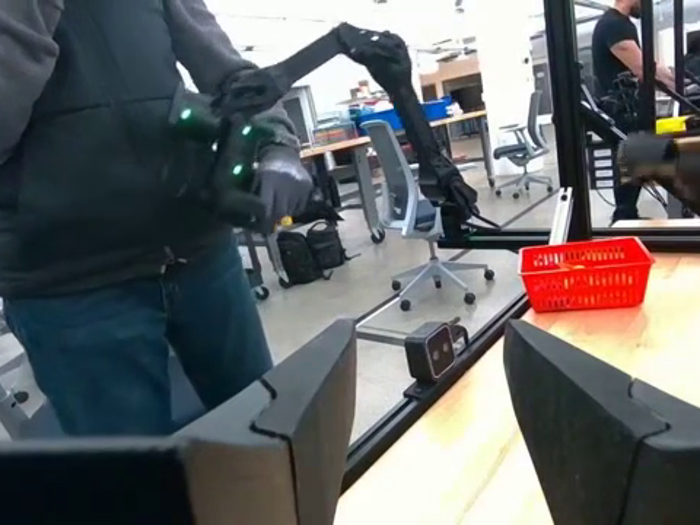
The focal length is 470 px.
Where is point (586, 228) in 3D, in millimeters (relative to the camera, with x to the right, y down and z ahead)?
(389, -56, 745)

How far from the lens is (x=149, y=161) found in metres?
0.572

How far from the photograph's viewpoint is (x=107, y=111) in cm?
54.1

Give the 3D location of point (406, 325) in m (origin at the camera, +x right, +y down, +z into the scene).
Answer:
(0.314, 0.348, 2.603)

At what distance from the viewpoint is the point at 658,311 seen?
1.663ft

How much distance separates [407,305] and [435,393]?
243.5 centimetres

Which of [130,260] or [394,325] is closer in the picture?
[130,260]

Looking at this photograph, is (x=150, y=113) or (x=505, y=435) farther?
(x=150, y=113)

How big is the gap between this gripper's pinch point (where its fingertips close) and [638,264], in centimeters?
50.9

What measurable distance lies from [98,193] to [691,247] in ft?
2.551

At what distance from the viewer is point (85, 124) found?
53.3 centimetres

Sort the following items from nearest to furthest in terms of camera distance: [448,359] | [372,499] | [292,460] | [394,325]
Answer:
1. [292,460]
2. [372,499]
3. [448,359]
4. [394,325]

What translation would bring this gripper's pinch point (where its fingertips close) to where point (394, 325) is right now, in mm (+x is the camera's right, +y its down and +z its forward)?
(232, 335, 2531)

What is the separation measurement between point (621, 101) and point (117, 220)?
2247mm

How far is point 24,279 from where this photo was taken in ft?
1.850

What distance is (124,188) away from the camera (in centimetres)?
56.3

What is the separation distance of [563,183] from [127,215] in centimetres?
62.8

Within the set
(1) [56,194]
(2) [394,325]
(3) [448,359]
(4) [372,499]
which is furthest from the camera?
(2) [394,325]

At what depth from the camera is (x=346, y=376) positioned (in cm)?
9.2

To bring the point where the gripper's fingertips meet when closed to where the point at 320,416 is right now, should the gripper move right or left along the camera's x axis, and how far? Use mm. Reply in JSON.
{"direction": "left", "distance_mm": 25}

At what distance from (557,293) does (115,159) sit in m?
0.537

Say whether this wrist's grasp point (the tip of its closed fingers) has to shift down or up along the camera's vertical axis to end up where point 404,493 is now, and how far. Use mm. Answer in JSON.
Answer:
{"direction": "down", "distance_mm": 149}

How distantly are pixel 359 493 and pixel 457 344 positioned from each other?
0.193 meters

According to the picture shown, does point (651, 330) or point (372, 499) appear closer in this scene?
point (372, 499)

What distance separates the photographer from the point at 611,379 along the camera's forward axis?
6.9 cm

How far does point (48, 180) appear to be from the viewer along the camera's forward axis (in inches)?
20.90

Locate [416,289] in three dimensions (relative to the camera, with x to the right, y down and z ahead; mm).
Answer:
(433, 173, 3045)
